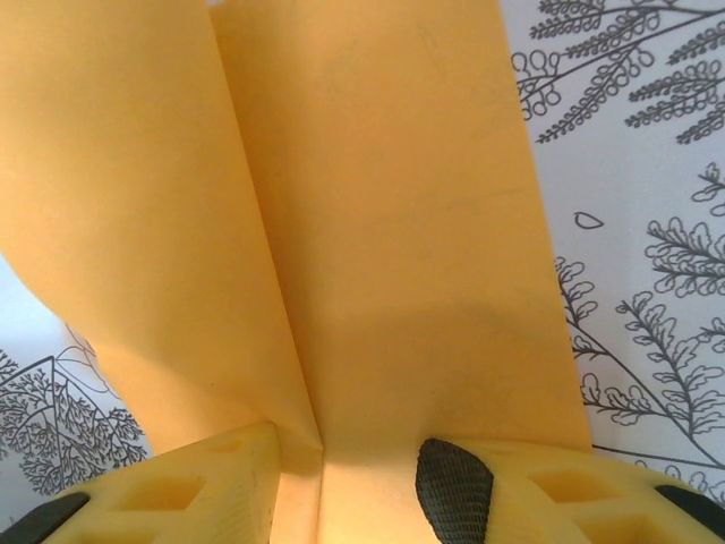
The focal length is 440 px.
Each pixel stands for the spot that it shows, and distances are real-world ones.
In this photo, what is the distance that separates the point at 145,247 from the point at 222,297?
0.018 m

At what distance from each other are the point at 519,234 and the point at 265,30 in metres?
0.054

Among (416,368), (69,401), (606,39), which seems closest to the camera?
(606,39)

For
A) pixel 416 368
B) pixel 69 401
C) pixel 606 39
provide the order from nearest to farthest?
pixel 606 39 → pixel 416 368 → pixel 69 401

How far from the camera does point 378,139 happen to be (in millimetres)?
74

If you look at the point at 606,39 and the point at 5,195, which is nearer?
the point at 606,39

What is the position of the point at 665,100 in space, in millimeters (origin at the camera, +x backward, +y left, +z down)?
(-62, -42, -24)

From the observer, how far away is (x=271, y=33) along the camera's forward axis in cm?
7.3

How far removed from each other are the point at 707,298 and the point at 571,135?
0.107ft

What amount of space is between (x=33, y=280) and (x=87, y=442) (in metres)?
0.045

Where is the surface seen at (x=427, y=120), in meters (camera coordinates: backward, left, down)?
(-0.071, -0.010, -0.024)

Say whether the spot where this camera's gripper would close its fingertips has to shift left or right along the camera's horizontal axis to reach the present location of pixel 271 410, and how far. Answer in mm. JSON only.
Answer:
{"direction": "left", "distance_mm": 21}

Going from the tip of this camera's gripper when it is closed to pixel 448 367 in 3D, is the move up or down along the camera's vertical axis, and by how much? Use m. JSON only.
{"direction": "up", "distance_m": 0.018}

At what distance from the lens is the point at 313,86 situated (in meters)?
0.074

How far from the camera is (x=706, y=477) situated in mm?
74

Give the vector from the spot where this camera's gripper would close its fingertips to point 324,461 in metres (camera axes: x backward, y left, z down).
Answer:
(-0.001, 0.010, 0.005)

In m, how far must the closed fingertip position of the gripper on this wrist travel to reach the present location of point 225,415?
0.032

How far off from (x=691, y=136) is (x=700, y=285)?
0.022 m

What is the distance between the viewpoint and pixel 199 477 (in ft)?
0.226

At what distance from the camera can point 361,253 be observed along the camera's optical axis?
0.261ft

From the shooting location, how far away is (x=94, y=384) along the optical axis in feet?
0.349

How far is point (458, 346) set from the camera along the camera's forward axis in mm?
80

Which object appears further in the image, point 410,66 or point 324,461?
point 324,461

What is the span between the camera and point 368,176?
7.6 cm

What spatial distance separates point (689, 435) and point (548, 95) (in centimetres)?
6.0

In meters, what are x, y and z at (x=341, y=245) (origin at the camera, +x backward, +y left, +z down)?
(-0.080, 0.004, -0.005)

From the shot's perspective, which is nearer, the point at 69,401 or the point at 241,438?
the point at 241,438
